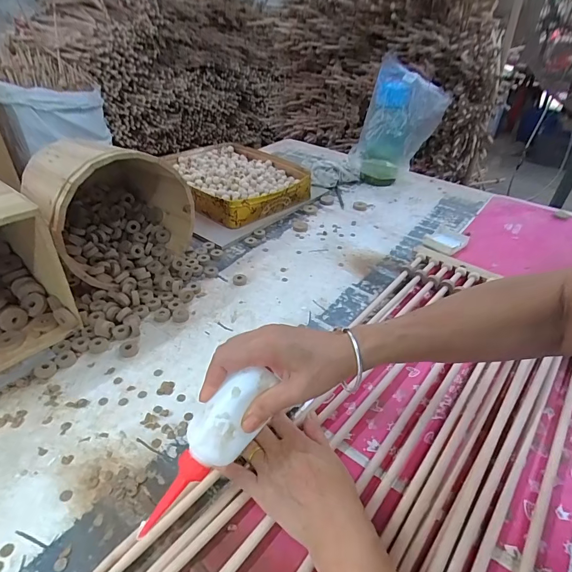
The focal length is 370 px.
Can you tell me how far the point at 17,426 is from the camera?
1.439 feet

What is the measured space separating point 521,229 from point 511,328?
2.106 feet

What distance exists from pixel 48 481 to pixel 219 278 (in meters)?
0.39

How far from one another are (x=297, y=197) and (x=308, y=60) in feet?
3.76

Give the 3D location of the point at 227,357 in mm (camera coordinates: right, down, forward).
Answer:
(-53, 65, 335)

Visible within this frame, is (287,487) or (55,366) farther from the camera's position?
(55,366)

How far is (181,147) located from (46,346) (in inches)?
95.33

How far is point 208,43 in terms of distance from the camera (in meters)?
2.43

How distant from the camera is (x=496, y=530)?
363 mm

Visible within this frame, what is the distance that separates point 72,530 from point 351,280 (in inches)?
20.83

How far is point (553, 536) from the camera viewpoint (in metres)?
0.36

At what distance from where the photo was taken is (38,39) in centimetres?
201.0

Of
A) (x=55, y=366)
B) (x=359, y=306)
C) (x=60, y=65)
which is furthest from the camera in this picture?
(x=60, y=65)

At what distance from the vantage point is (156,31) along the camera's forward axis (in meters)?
2.18

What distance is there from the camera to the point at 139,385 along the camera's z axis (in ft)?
1.62

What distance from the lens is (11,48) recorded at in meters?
1.96

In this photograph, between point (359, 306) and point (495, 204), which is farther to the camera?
point (495, 204)

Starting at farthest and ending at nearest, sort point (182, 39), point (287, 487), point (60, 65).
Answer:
1. point (182, 39)
2. point (60, 65)
3. point (287, 487)

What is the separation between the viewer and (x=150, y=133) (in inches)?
94.84

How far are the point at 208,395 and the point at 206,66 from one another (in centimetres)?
270.4

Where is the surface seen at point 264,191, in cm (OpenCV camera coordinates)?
(-4.8, -21.6, 84.2)

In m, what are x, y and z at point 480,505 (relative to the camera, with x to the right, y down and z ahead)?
(0.201, 0.227, 0.382)

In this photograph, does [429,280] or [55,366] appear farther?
[429,280]
